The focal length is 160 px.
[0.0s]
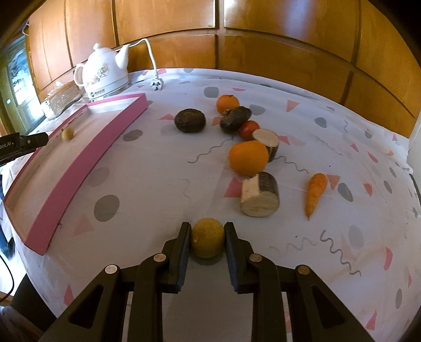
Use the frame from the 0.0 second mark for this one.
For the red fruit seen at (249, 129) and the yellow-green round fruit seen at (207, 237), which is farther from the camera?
The red fruit
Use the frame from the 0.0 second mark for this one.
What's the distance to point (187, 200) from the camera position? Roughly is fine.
About 6 in
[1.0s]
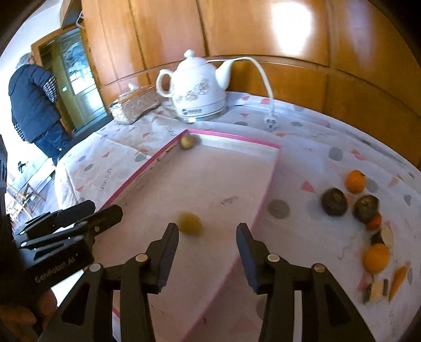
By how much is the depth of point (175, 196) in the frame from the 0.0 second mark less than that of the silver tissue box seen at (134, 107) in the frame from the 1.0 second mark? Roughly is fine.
14 in
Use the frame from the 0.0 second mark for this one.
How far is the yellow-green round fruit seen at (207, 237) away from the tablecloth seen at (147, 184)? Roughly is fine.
About 3 in
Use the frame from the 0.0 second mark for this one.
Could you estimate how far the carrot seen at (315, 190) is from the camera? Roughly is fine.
About 6 in
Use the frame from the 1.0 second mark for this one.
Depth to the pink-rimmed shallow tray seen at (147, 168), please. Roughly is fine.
About 10 in
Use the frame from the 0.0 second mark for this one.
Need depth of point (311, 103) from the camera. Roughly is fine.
About 12 in
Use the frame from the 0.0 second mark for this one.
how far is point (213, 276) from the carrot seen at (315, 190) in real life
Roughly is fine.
About 5 in
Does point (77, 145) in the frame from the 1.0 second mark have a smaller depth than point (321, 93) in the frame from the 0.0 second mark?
Nope
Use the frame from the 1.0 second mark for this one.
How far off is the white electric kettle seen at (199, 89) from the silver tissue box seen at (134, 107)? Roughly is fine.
About 11 in
